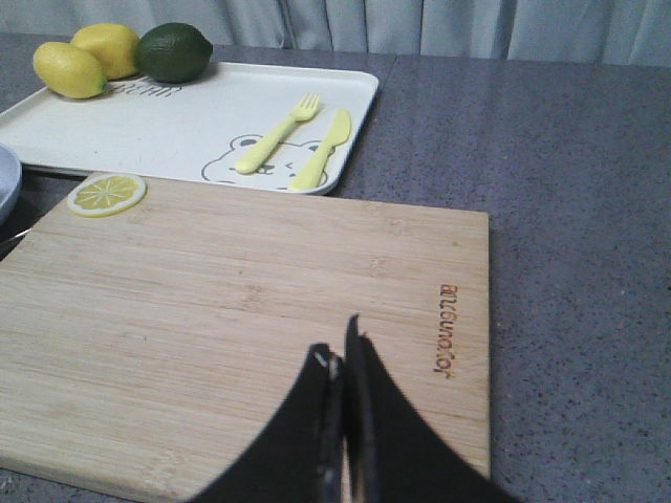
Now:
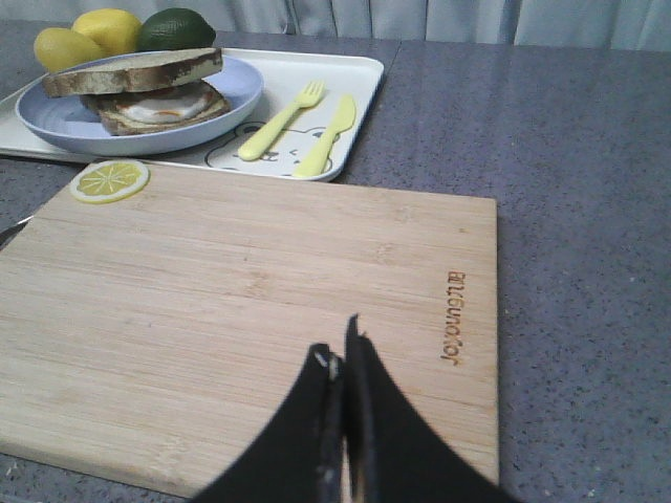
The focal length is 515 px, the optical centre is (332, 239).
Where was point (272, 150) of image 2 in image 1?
[268, 163]
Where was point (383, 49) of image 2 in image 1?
[378, 64]
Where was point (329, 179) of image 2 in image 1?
[324, 193]
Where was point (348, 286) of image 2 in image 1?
[342, 299]
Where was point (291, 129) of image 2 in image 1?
[288, 142]
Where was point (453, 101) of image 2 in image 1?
[447, 115]
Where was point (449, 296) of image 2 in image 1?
[441, 309]
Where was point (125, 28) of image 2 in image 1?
[123, 43]
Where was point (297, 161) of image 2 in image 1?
[292, 175]
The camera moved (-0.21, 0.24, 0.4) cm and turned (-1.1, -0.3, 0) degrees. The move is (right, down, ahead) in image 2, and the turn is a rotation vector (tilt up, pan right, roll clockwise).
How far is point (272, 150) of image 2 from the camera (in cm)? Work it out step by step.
Match in image 1: (268, 163)
Lens distortion: small
Corrected for the turn = (268, 163) rotated by (1.1, 0.3, 0) degrees = (271, 153)
Shift in y = 153 − 150 = 3 px, too small to triangulate
Estimated depth ≈ 46.7 cm
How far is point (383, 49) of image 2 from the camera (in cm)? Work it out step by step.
Match in image 1: (378, 64)
Lens distortion: small
Corrected for the turn = (378, 64) rotated by (1.1, 0.3, 0) degrees = (381, 53)
Shift in y = 53 − 49 = 4 px, too small to triangulate
Estimated depth ≈ 66.1 cm
